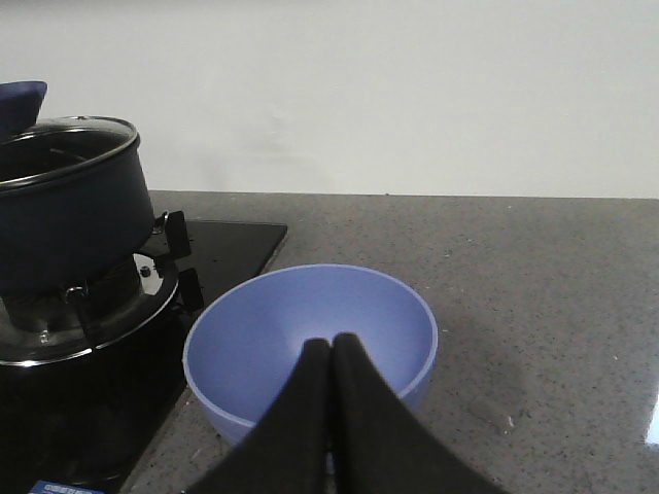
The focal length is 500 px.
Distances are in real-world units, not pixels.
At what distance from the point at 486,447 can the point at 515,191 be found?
0.391 meters

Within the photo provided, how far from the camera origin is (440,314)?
42.1 centimetres

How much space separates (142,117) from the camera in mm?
680

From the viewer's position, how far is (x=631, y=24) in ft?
1.698

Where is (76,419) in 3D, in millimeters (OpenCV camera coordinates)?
(-174, 124, 344)

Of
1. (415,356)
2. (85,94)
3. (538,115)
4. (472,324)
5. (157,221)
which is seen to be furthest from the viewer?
(85,94)

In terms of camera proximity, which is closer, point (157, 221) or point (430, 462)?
point (430, 462)

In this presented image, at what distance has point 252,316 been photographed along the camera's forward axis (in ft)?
1.150

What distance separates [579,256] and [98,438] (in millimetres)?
431

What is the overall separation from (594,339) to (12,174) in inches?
17.19

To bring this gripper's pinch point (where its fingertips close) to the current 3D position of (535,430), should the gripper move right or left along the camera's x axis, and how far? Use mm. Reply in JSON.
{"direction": "right", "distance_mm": 123}

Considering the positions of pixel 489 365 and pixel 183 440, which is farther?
pixel 489 365

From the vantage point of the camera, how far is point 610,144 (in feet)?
1.890

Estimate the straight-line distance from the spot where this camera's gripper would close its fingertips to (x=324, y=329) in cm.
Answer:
24.8

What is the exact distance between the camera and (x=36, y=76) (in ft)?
2.246

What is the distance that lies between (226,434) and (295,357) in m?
0.101

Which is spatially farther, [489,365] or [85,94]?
[85,94]

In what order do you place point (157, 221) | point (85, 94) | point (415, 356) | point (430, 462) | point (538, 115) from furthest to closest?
point (85, 94) > point (538, 115) > point (157, 221) > point (415, 356) > point (430, 462)

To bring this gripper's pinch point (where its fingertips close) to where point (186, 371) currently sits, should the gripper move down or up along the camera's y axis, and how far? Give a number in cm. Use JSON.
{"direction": "down", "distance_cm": 4.1}

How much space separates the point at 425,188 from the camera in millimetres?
644

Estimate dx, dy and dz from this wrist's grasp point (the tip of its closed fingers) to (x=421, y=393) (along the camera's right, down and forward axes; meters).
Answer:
(0.046, 0.051, 0.150)

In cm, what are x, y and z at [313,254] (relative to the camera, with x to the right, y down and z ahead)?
(-2.1, 1.9, 52.7)

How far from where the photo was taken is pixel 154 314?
1.425 ft

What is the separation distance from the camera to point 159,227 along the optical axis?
0.477 meters

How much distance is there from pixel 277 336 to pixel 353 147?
13.41 inches

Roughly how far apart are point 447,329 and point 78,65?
581mm

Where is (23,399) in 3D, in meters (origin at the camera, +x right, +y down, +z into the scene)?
(-0.222, 0.117, 0.364)
